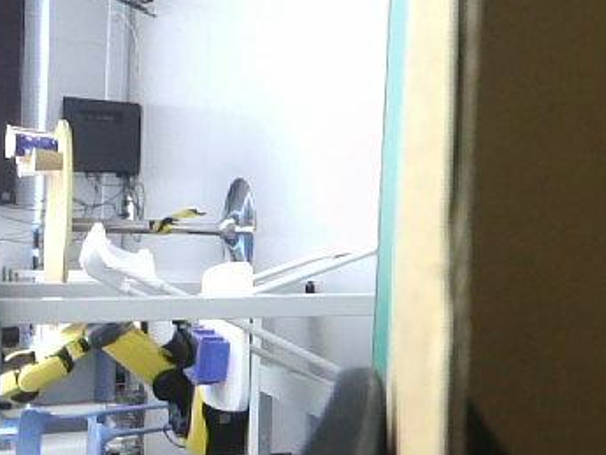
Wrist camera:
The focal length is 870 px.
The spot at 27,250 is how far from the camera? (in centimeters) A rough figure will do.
Roughly 542cm.
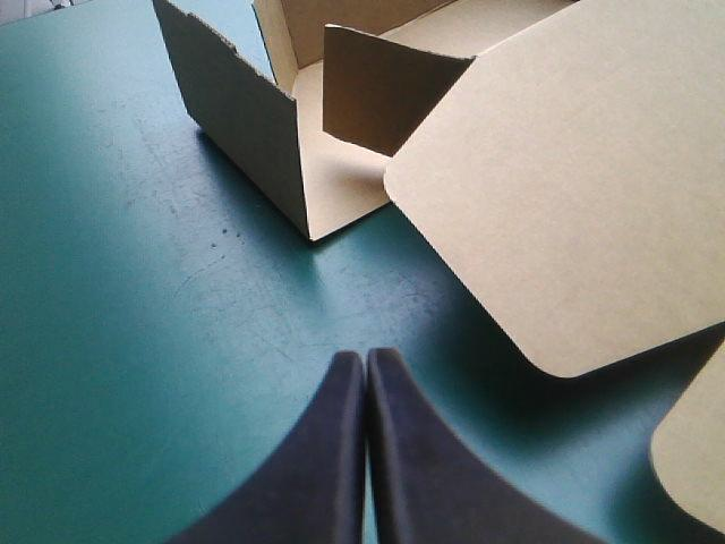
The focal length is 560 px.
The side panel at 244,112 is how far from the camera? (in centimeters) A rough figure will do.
Roughly 36cm.
